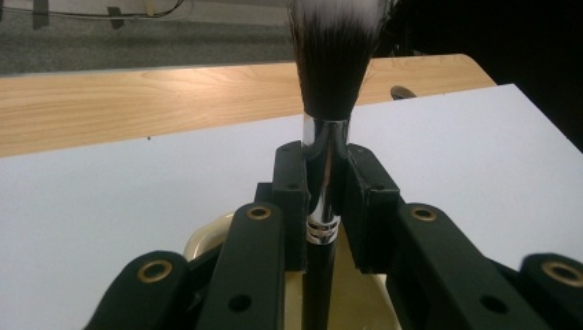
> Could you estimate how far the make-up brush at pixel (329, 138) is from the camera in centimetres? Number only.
8.9
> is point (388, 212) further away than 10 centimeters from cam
No.
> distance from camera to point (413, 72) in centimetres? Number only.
48.8
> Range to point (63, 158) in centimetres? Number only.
22.5
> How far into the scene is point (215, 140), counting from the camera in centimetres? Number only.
27.5
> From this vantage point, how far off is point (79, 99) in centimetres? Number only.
27.7
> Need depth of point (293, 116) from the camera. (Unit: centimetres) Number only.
32.1
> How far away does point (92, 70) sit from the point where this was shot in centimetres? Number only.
108.9
